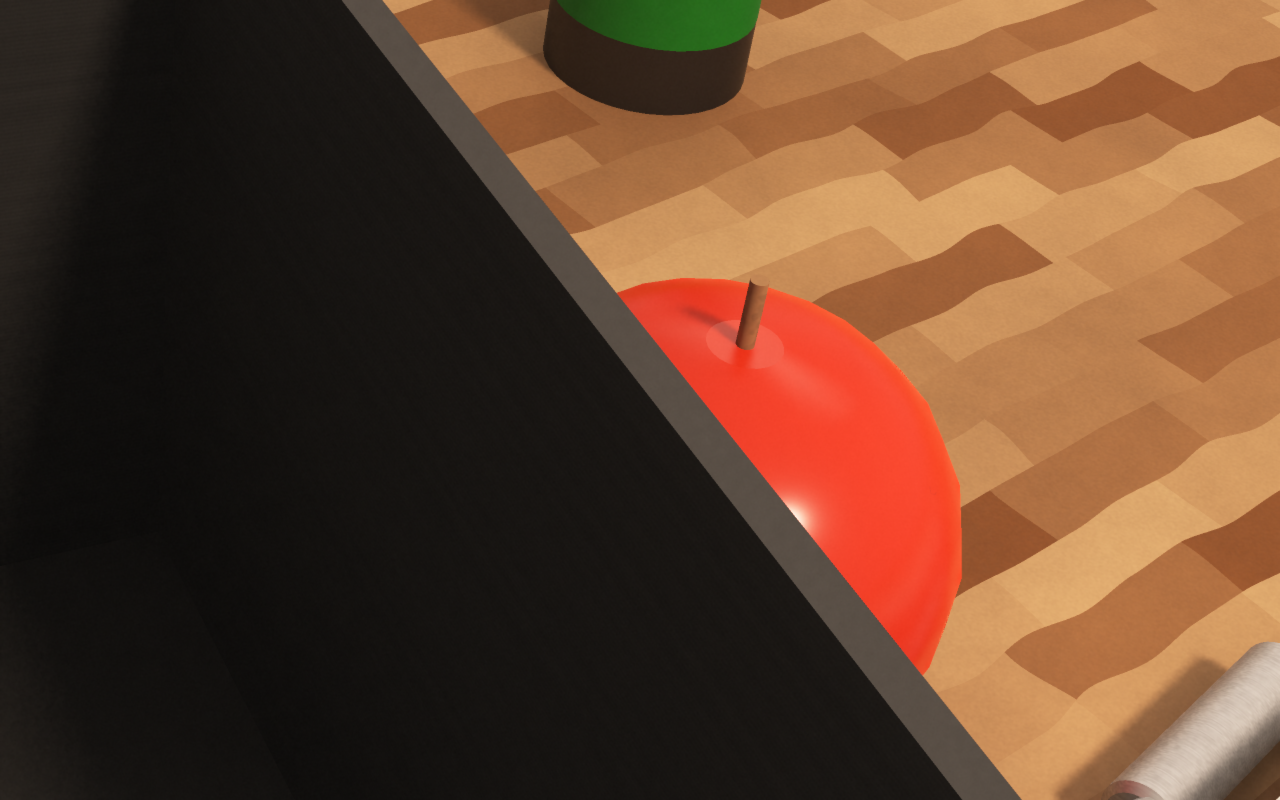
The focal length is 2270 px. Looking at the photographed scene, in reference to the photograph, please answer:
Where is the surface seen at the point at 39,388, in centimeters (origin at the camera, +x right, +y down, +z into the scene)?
(-8.2, -0.2, 31.1)

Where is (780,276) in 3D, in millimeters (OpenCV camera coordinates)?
(26, -23, 422)

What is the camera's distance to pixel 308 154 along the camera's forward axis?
0.252m

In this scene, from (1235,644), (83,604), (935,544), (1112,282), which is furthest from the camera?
(1112,282)

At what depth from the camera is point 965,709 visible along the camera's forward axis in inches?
13.37

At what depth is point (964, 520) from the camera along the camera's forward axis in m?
0.374

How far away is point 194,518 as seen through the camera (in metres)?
0.319

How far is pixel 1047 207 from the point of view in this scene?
1.494 ft

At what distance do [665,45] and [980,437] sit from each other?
110 mm

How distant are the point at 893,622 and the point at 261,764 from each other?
8.8 cm

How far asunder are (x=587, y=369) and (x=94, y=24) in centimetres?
11.0

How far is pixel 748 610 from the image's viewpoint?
0.599ft

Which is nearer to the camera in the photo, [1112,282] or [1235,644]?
[1235,644]

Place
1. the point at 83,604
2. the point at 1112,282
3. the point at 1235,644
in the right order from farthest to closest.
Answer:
the point at 1112,282
the point at 1235,644
the point at 83,604

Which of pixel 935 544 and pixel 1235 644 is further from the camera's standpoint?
pixel 1235 644

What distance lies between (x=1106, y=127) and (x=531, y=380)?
300 mm

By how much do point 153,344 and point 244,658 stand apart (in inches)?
1.79

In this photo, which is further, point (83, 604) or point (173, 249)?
point (83, 604)

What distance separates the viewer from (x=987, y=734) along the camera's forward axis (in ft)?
1.103

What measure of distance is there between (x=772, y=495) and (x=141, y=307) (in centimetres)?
15.1

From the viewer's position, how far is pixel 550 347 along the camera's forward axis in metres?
0.206

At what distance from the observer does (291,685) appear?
294 millimetres

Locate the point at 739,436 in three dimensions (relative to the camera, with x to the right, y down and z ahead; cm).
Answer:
(1.2, 0.5, 28.0)
